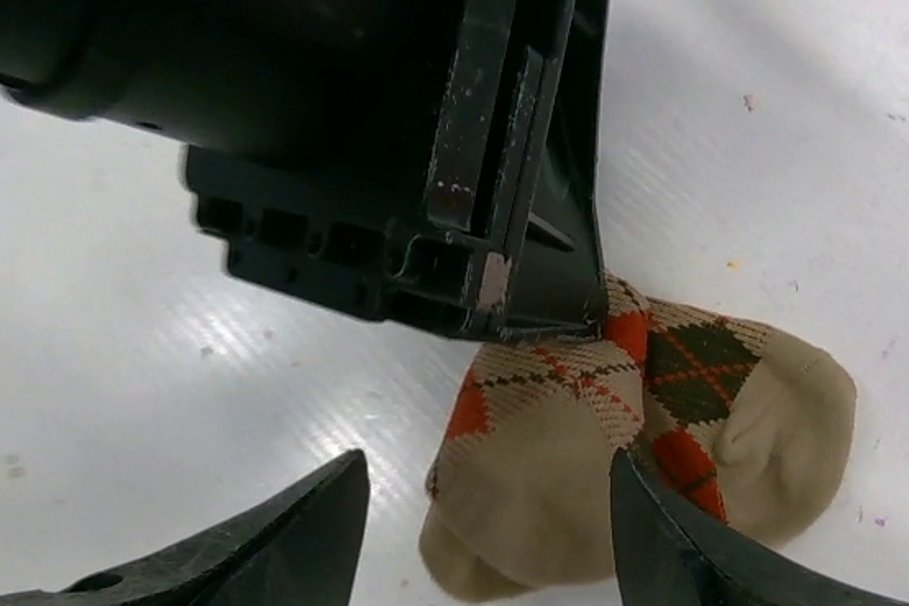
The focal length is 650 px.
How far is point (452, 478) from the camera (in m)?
0.17
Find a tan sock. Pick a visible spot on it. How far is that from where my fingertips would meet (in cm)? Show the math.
Where the fingertips would meet: at (485, 471), depth ≈ 14.9 cm
Tan sock: at (734, 406), depth ≈ 19.7 cm
Ahead = object depth − fingertip depth = 19.7 − 14.9 = 4.8 cm
Right of the fingertips ≈ 7.4 cm
Down from the fingertips ≈ -1.4 cm
Straight-line distance = √(ahead² + right² + down²) = √(4.8² + 7.4² + (-1.4)²) = 8.9 cm
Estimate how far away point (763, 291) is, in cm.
21.6
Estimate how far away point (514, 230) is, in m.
0.11
